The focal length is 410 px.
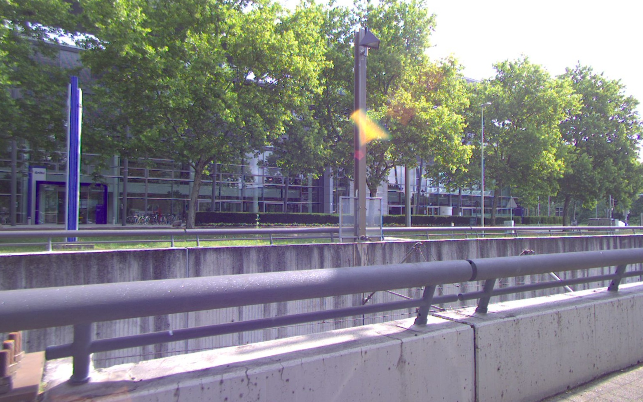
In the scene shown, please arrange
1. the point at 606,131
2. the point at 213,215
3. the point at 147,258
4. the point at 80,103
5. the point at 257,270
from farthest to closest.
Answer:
the point at 606,131 → the point at 213,215 → the point at 80,103 → the point at 257,270 → the point at 147,258

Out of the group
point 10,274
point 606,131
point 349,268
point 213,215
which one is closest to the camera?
point 10,274

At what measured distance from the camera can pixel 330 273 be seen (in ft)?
37.3

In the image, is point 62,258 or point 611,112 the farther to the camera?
point 611,112

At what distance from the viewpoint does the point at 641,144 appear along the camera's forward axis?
41.2m

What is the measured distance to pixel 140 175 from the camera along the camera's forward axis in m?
41.2

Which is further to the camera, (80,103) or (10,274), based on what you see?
(80,103)

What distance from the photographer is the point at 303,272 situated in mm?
10830

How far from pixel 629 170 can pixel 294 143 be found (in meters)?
36.5

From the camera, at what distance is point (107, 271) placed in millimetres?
8400

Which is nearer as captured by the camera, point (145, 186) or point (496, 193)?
point (496, 193)

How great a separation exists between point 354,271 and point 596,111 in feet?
127

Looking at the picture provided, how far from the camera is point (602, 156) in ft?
132

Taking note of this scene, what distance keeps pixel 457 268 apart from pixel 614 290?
11.5 meters

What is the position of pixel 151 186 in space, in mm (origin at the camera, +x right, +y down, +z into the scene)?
(-20186, -1660, 47492)

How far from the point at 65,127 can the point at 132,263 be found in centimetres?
1456

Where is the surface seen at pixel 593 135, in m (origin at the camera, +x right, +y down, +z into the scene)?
(26.38, -6.15, 40.17)

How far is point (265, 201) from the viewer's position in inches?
1896

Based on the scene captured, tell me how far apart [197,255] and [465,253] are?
941 cm

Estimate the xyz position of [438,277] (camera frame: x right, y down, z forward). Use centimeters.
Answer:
(390, 245, 1365)

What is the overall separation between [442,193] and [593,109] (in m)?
35.3

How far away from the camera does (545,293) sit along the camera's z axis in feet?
55.6

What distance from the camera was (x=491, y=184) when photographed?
1302 inches
